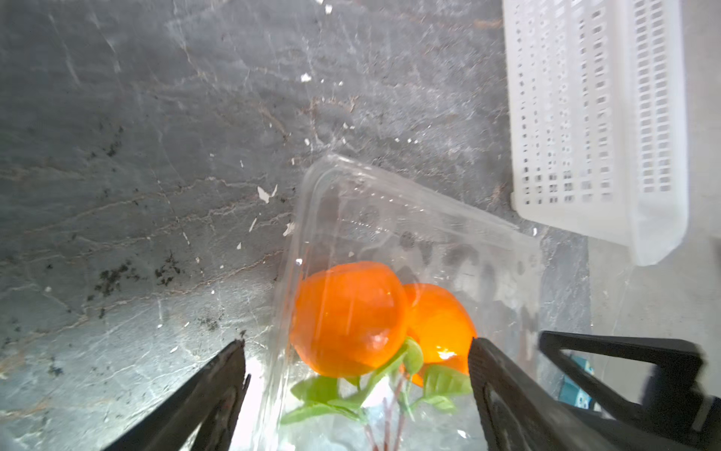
Prompt: left/right + up/down from the gripper axis to the white basket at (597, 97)
Use millimeters.
Response: 187 right, 76 up

Prompt: depth from camera for the white basket
Use millimeters. Leave out the unit.
Response: 197

Prompt: Along the line the hand is pointing, how far ahead of the fingertips does the container at (366, 217) lie (millimeters)? Leave out the unit.
Response: 102

Prompt: To get my fingers lined up with the container at (366, 217), which way and how far do I move sideways (millimeters)?
Response: 5 right

Prompt: Up or down, and how much, to bring the fingers in line with the container at (366, 217) in the wrist camera picture (millimeters)?
Response: 4 up

